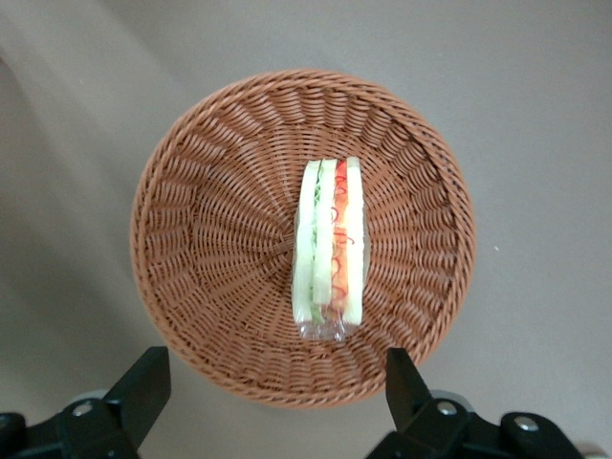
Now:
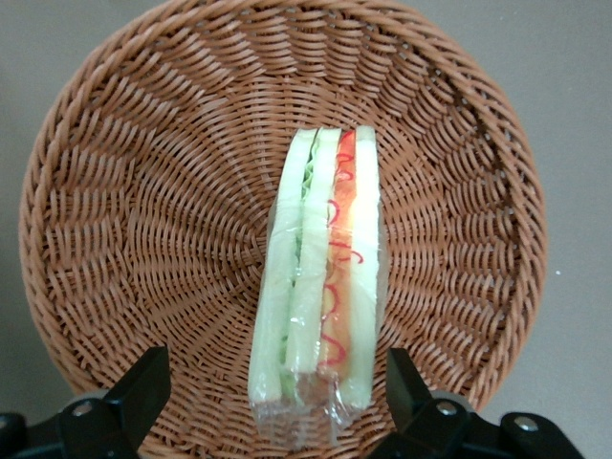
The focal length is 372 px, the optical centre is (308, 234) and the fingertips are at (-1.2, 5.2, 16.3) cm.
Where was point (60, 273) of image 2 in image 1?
[155, 265]
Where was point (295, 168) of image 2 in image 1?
[309, 187]
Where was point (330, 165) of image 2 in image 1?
[331, 184]
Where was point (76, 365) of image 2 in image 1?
[169, 326]
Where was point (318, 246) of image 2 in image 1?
[327, 235]
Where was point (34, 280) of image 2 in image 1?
[141, 270]
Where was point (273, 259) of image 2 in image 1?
[300, 244]
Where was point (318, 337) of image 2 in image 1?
[330, 287]
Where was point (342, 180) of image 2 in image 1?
[339, 194]
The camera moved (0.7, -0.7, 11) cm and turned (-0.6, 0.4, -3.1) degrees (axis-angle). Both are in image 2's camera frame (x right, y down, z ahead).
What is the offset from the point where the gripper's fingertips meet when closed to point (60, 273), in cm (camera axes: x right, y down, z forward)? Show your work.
Match in image 1: (155, 265)
Lens distortion: small
With the camera's turn undone = (155, 265) rotated by (0.6, -0.4, 3.1) degrees = (151, 253)
Disparity in x = 151 - 60 = 91 px
Pixels from centre = 151 - 308 = -157 px
Depth = (focal length · move right - pixels from centre · move ahead) / disparity = (372 · 0.7 - (-157) · 11) / 91 = (260.4 - (-1727)) / 91 = 1987.4 / 91 = 21.8 cm
Right of the camera = (x - centre x) · depth / focal length = (60 - 308) · 21.8 / 372 = -14.5 cm
Down from the camera = (y - centre y) · depth / focal length = (273 - 234) · 21.8 / 372 = 2.3 cm
Offset = (right, down, depth) - fingertips = (-14.5, 2.3, 21.8) - (-1.2, 5.2, 16.3) = (-13.3, -2.9, 5.5) cm
Between the fingers? no
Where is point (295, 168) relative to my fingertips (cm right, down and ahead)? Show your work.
Match in image 1: (309, 187)
Lens distortion: small
With the camera's turn undone = (309, 187) rotated by (0.6, -0.4, 3.1) degrees = (309, 183)
Disparity in y = 183 - 168 = 15 px
Pixels from centre = 183 - 234 = -51 px
Depth = (focal length · move down - pixels from centre · move ahead) / disparity = (372 · (-0.7) - (-51) · 11) / 15 = (-260.4 - (-561)) / 15 = 300.6 / 15 = 20.0 cm
Right of the camera = (x - centre x) · depth / focal length = (295 - 308) · 20.0 / 372 = -0.7 cm
Down from the camera = (y - centre y) · depth / focal length = (168 - 234) · 20.0 / 372 = -3.5 cm
Offset = (right, down, depth) - fingertips = (-0.7, -3.5, 20.0) - (-1.2, 5.2, 16.3) = (0.5, -8.7, 3.7) cm
Between the fingers? no
